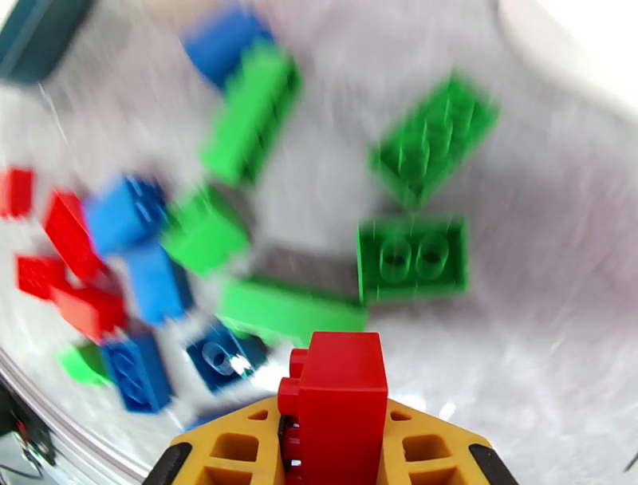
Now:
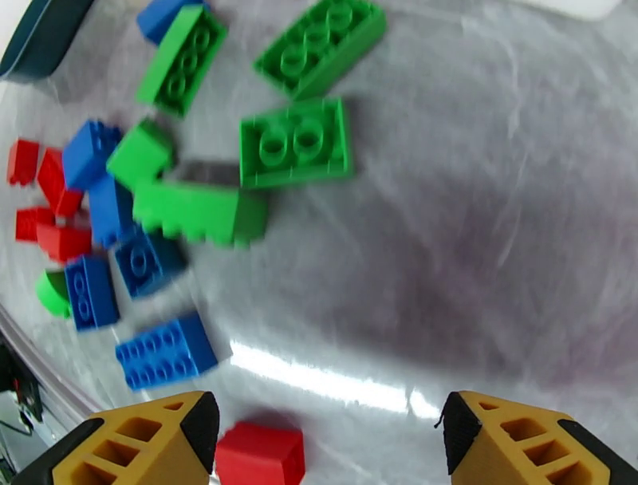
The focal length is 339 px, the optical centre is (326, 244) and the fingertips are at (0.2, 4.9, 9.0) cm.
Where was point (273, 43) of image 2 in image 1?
[390, 134]
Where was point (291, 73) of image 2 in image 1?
[413, 175]
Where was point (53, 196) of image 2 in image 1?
[70, 251]
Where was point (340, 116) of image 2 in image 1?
[464, 235]
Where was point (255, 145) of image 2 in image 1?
[375, 256]
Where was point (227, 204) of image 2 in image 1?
[348, 324]
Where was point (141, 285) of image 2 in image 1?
[224, 383]
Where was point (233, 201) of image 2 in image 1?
[356, 322]
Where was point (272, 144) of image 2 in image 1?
[393, 257]
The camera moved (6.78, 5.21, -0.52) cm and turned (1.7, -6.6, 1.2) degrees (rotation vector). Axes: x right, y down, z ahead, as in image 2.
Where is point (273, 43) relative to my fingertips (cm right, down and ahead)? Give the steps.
Same point in image 1: (390, 134)
Lens distortion: too large to triangulate
Depth: about 13.9 cm
Right of the camera: about -2.5 cm
Down from the camera: about -9.7 cm
From the fingertips = (right, down, depth) - fingertips = (-2.5, -9.7, 13.9) - (0.2, 4.9, 9.0) = (-2.7, -14.6, 4.9) cm
Between the fingers? no
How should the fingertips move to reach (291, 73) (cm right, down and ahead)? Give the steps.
Same point in image 1: (413, 175)
Lens distortion: small
Corrected for the turn = (413, 175) rotated by (-1.7, 6.6, -1.2) degrees = (454, 181)
Disparity in x = 454 - 291 = 163 px
Pixels from centre = 454 - 326 = 128 px
Depth = (focal length * move right - pixels from centre * move ahead) / disparity = (339 * 6.78 - 128 * (-0.52)) / 163 = (2298.42 - (-66.56)) / 163 = 2364.98 / 163 = 14.5 cm
Right of the camera: about -1.7 cm
Down from the camera: about -8.1 cm
From the fingertips = (right, down, depth) - fingertips = (-1.7, -8.1, 14.5) - (0.2, 4.9, 9.0) = (-1.9, -13.0, 5.5) cm
Between the fingers? no
